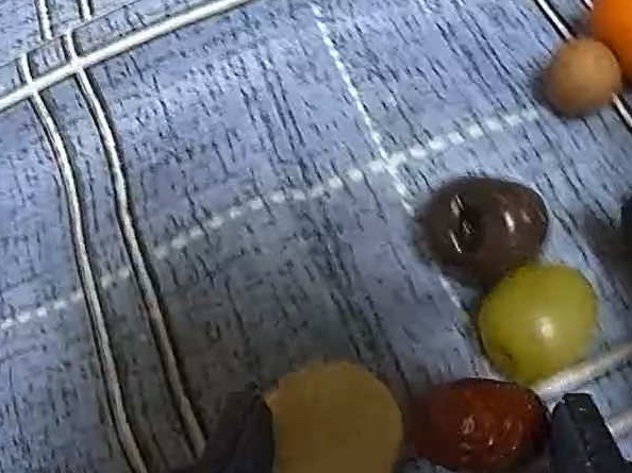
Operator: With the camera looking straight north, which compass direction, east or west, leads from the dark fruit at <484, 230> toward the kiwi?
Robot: east
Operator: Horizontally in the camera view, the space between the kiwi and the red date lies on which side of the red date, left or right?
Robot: right
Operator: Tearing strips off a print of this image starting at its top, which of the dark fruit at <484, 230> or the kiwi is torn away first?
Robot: the kiwi
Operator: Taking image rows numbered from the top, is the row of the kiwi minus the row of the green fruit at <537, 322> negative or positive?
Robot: negative
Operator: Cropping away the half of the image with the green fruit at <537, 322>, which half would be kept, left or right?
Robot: left
